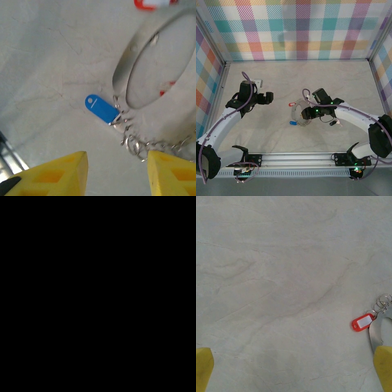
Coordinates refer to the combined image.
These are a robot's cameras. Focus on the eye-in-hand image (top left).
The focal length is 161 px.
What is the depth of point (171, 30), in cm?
16.7
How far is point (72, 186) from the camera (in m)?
0.065
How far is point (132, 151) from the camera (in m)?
0.187
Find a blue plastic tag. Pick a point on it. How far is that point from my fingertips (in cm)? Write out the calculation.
Where the fingertips would meet: pixel (116, 159), depth: about 9.3 cm
Blue plastic tag: pixel (101, 108), depth: about 19.9 cm
Forward = object depth - fingertip depth = 19.9 - 9.3 = 10.6 cm
Right of the fingertips: about -1.8 cm
Down from the fingertips: about -2.3 cm
Total distance = sqrt(forward^2 + right^2 + down^2) = sqrt(10.6^2 + (-1.8)^2 + (-2.3)^2) = 11.0 cm
